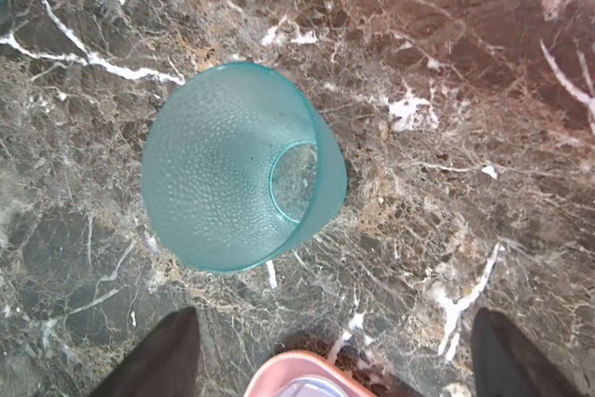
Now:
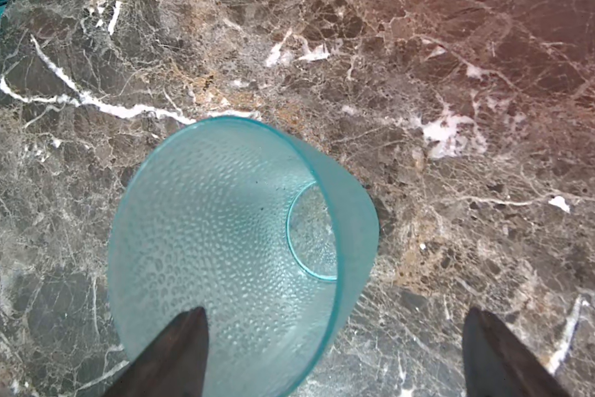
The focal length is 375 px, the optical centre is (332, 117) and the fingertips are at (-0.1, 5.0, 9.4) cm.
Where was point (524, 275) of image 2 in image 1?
[458, 225]
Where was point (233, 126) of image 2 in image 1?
[249, 71]
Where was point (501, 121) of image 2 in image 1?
[450, 105]
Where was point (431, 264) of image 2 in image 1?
[387, 214]
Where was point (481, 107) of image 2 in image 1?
[436, 92]
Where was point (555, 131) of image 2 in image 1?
[491, 115]
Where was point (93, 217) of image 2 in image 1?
[93, 164]
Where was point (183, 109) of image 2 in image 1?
[184, 75]
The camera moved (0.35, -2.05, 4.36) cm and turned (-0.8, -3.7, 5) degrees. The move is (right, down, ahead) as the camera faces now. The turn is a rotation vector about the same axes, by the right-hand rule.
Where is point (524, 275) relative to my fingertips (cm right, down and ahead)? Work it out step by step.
Same point in image 1: (458, 225)
Lens distortion: small
Without the rotation = (458, 225) rotated by (0.8, 3.7, -5) degrees = (494, 209)
Disparity in y = 209 - 275 = -66 px
Pixels from centre = 209 - 117 = 92 px
Depth = (focal length * move down - pixels from centre * move ahead) / disparity = (375 * (-2.05) - 92 * 4.36) / (-66) = (-768.75 - 401.12) / (-66) = -1169.87 / (-66) = 17.7 cm
Right of the camera: about 9.1 cm
Down from the camera: about 6.9 cm
Offset = (right, down, depth) - fingertips = (9.1, 6.9, 17.7) - (-0.1, 5.0, 9.4) = (9.2, 1.9, 8.3) cm
Between the fingers? no
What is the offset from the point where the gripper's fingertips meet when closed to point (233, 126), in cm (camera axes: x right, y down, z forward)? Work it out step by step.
Same point in image 1: (249, 71)
Lens distortion: small, but non-square pixels can throw off triangulation
Estimated depth: about 12.1 cm
Right of the camera = (x - centre x) * depth / focal length = (233 - 332) * 12.1 / 375 = -3.2 cm
Down from the camera = (y - centre y) * depth / focal length = (126 - 117) * 12.1 / 375 = 0.3 cm
Offset = (right, down, depth) - fingertips = (-3.2, 0.3, 12.1) - (-0.1, 5.0, 9.4) = (-3.1, -4.7, 2.7) cm
Between the fingers? no
